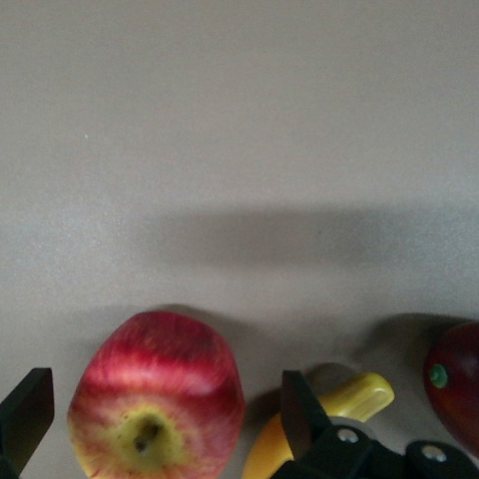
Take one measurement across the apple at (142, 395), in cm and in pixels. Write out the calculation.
Real size ~ 6.7 cm
Edges: (74, 395), (242, 395)
Apparent size = 242 - 74 = 168 px
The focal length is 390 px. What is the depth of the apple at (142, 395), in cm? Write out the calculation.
Distance from the camera = focal length * real size / apparent size = 390 * 6.7 / 168 = 15.6 cm
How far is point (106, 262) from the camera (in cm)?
20.2
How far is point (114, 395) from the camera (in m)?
0.14
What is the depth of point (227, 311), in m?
0.20
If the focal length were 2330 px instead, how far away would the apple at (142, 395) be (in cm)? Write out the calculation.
Distance from the camera = focal length * real size / apparent size = 2330 * 6.7 / 168 = 92.9 cm
